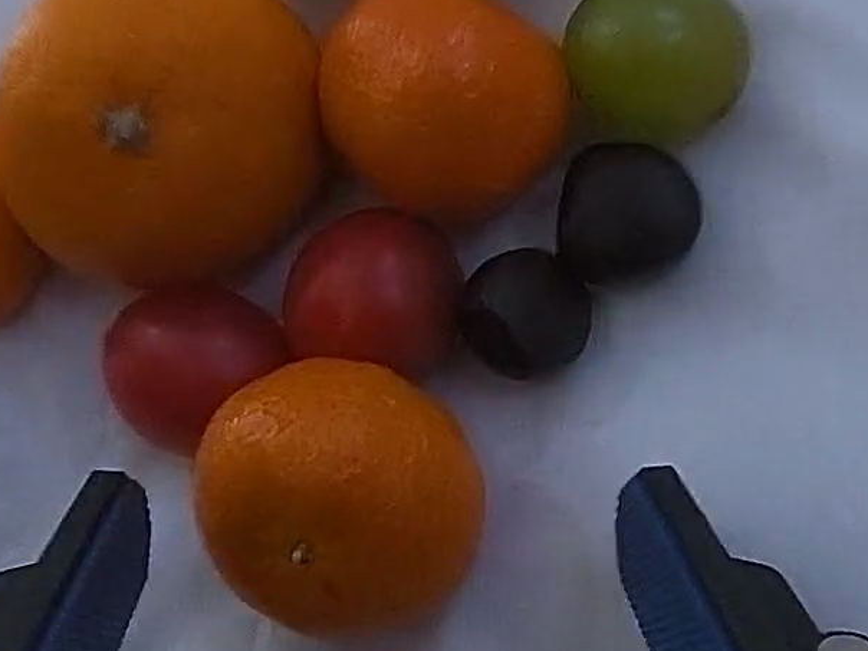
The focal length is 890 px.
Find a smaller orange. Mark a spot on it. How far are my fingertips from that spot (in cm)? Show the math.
Where the fingertips would meet: at (391, 503), depth ≈ 12.9 cm
Smaller orange: at (334, 480), depth ≈ 11.8 cm
Ahead = object depth − fingertip depth = 11.8 − 12.9 = -1.1 cm
Right of the fingertips ≈ -0.8 cm
Down from the fingertips ≈ -0.6 cm
Distance = √(ahead² + right² + down²) = √((-1.1)² + (-0.8)² + (-0.6)²) = 1.5 cm
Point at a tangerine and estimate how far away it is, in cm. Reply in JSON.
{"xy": [150, 97], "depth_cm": 13.5}
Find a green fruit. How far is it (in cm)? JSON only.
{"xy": [653, 45], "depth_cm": 13.6}
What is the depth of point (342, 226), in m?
0.147
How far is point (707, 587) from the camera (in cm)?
8.6
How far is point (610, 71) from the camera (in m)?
0.139
